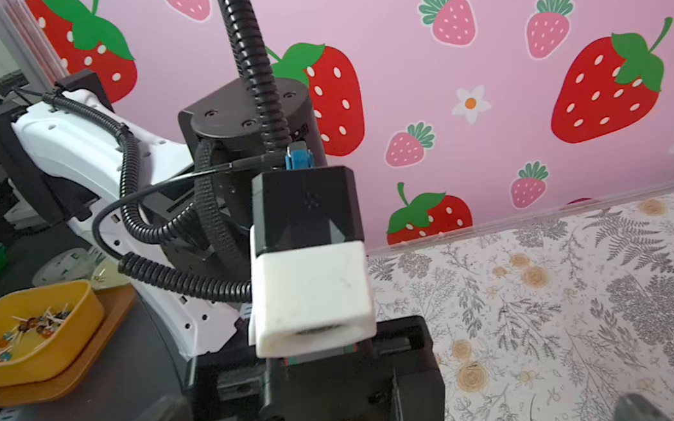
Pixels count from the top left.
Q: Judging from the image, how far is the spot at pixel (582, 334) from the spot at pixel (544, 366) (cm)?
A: Around 6.9 cm, point to point.
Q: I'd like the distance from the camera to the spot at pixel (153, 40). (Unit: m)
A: About 0.671 m from the camera.
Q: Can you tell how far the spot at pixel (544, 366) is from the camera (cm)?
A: It's 53.0 cm away.
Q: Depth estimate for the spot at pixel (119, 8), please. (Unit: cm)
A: Roughly 64.9 cm from the viewpoint.
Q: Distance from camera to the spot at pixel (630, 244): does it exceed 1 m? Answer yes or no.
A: no
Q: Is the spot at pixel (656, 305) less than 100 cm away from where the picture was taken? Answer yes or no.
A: yes
